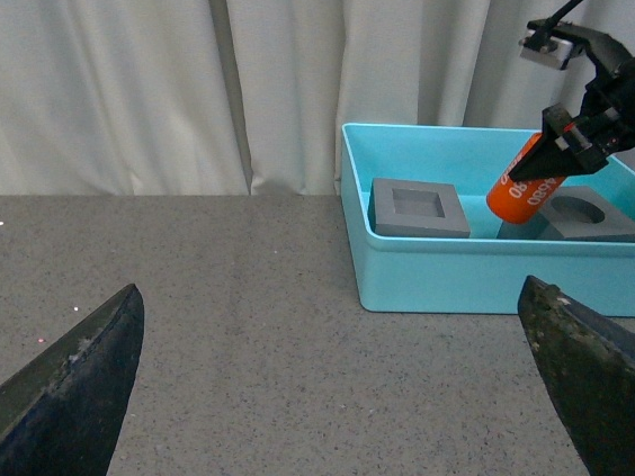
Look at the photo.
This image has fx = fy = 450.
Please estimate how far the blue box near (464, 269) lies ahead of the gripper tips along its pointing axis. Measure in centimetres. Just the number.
24.7

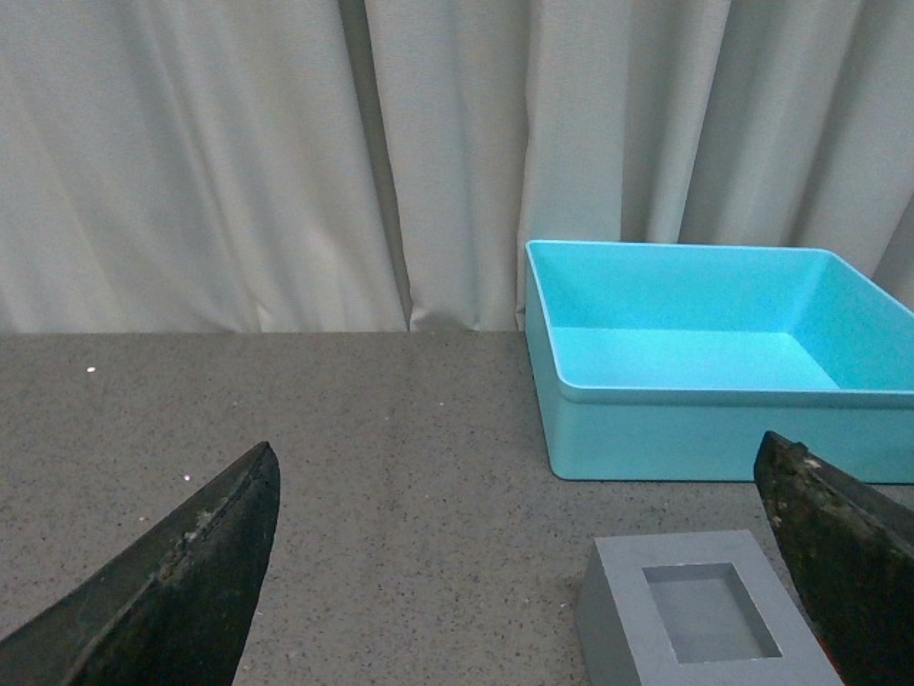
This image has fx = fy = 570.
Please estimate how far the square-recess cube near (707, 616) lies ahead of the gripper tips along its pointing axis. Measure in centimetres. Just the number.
10.3

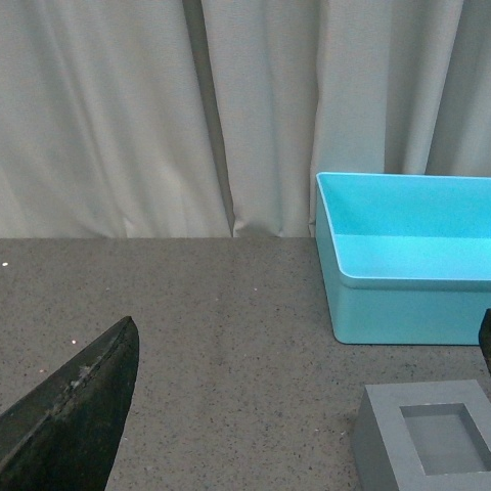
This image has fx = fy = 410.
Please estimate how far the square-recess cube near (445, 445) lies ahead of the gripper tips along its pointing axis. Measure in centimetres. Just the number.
10.0

